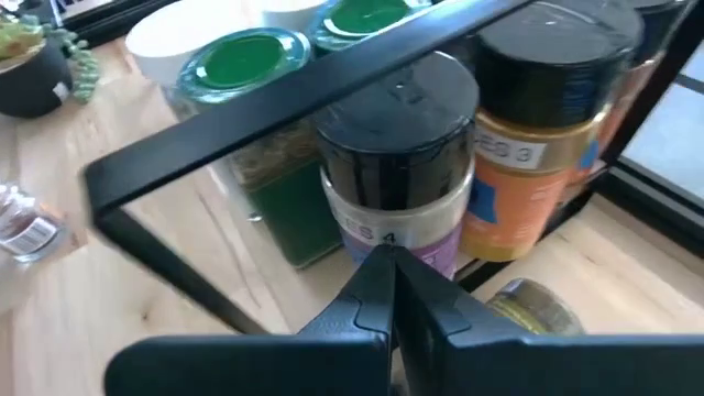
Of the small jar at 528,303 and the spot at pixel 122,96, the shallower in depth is the small jar at 528,303.
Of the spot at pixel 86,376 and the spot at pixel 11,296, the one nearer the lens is the spot at pixel 86,376.
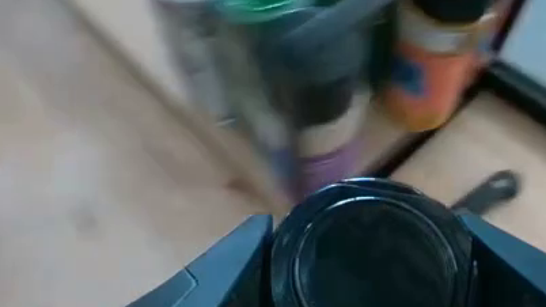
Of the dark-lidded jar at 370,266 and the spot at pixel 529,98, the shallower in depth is the dark-lidded jar at 370,266.
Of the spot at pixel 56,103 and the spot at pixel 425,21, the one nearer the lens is the spot at pixel 425,21.
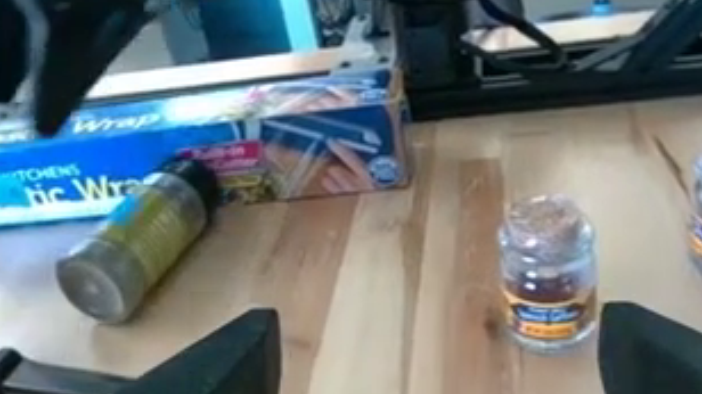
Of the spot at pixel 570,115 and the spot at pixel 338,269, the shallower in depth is the spot at pixel 338,269.
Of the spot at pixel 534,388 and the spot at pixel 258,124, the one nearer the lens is the spot at pixel 534,388.
